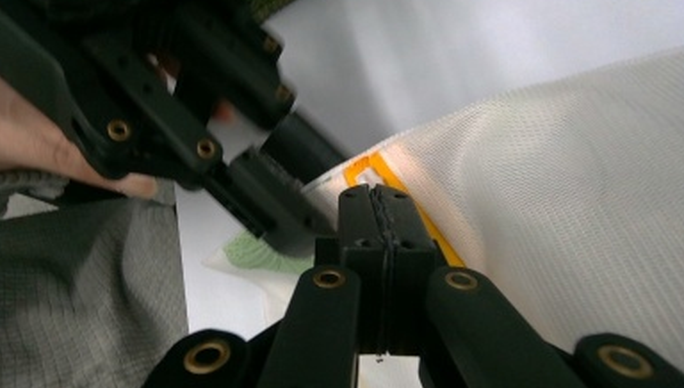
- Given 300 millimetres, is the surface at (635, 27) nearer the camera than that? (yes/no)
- yes
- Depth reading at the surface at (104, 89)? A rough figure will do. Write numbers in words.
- one hundred fourteen millimetres
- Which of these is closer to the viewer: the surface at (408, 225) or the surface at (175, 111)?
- the surface at (408, 225)
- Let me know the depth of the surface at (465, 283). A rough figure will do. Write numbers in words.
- seventy-one millimetres
